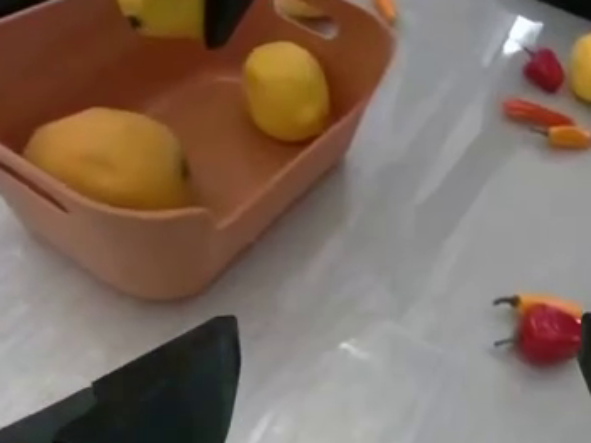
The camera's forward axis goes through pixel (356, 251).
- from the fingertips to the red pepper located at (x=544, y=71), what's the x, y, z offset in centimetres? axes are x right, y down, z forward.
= [14.1, -16.3, 32.8]
